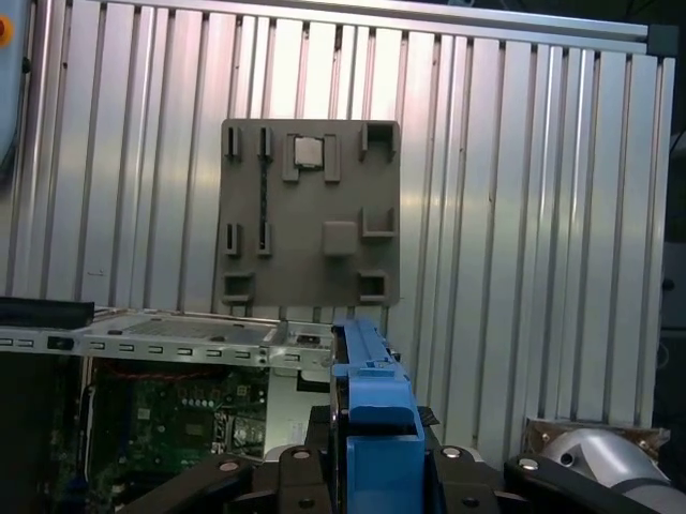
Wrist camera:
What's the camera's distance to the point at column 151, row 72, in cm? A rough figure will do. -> 50 cm
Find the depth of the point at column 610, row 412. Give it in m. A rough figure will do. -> 0.51 m
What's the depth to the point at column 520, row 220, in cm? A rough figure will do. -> 51 cm
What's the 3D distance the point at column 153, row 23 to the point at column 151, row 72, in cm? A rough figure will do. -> 6 cm
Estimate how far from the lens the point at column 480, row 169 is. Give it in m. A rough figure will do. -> 0.51 m
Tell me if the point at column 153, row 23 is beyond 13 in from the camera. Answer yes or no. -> yes
